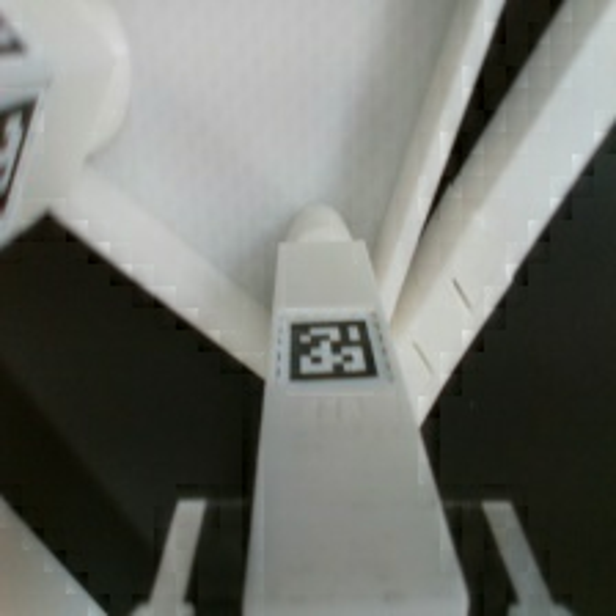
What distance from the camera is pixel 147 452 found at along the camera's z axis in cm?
20.3

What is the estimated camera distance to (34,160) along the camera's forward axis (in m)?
0.118

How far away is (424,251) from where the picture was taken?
17.3 cm

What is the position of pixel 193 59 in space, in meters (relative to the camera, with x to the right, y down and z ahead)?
(-0.046, -0.054, 0.170)

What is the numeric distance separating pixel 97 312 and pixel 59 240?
22 mm

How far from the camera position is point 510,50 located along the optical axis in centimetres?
17.2

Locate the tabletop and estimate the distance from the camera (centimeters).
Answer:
[235,138], 17.6 centimeters

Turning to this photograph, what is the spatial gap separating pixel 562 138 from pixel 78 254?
19.1 cm

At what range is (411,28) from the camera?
16.9 centimetres

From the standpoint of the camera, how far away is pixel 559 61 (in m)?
0.151

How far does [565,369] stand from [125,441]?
204mm

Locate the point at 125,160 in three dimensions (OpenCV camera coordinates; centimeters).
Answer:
(-7.6, -3.2, 17.6)

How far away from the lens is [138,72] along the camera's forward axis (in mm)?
170

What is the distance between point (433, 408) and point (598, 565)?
10.3cm

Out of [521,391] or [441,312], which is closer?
[441,312]

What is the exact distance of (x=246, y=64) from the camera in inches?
6.72

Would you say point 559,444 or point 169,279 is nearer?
point 169,279
